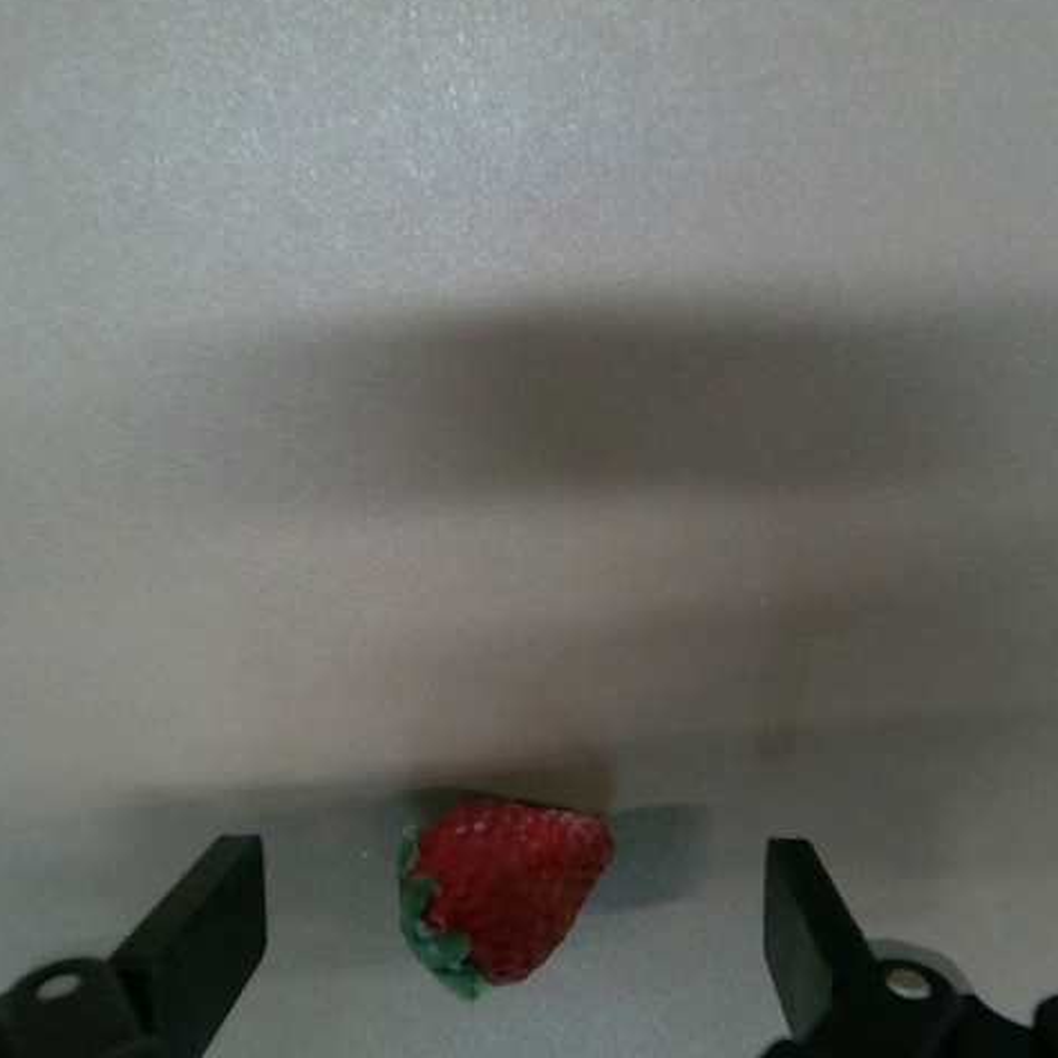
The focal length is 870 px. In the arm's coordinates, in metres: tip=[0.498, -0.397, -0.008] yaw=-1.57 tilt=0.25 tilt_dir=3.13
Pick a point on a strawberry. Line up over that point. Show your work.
Strawberry: at (504, 891)
Spot straight below the gripper: (516, 858)
Error right in the picture ≈ 0.000 m
Error up in the picture ≈ 0.012 m (measured in the arm's xy plane; from this camera angle, the point appears below the landing spot)
Picture right, in the arm's axes = (cos(yaw), sin(yaw)) = (cos(-1.57), sin(-1.57)) = (0.001, -1.000)
Picture up, in the arm's axes = (-sin(yaw), cos(yaw)) = (1.000, 0.001)
Move = error right * picture right + error up * picture up = 0.000 * (0.001, -1.000) + 0.012 * (1.000, 0.001) = (0.012, 0.000) m
Target = tip + move = (0.498, -0.397) + (0.012, 0.000) = (0.510, -0.397) m
Distance to move = sqrt(0.012^2 + 0.000^2) = 0.012 m
Already lined up (within 0.02 m)? 0.012 < 0.02, so yes
